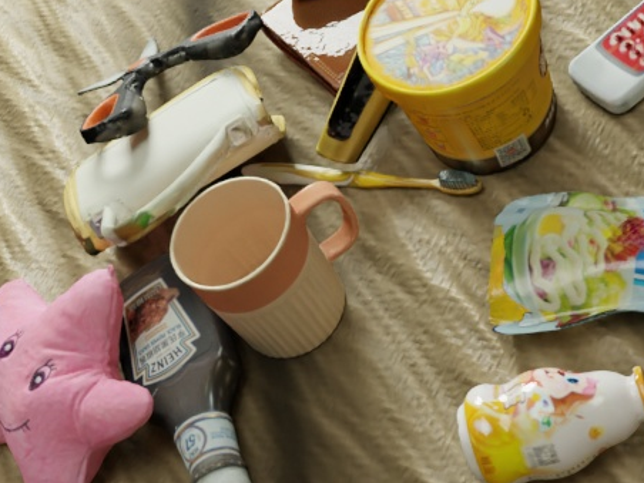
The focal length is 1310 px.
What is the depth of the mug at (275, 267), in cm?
86.0
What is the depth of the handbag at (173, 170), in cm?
91.5
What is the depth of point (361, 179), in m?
0.919
